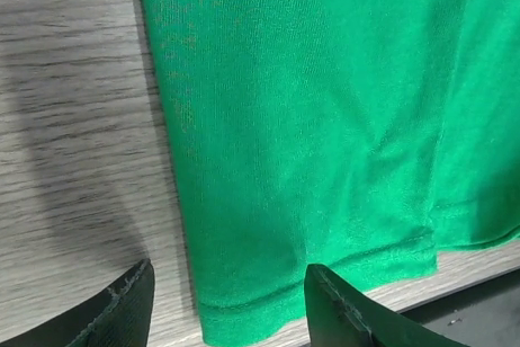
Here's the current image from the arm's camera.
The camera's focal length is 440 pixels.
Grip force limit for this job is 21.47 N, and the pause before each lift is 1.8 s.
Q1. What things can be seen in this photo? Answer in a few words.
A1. Green fabric, grey wood-grain surface, two black gripper fingers, dark object at lower right.

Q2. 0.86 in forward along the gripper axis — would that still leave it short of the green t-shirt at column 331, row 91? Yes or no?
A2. yes

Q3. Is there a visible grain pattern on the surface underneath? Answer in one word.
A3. Yes

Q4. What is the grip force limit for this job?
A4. The grip force limit is 21.47 N.

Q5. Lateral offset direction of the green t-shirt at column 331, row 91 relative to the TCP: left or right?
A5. right

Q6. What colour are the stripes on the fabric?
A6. No stripes; it's plain green.

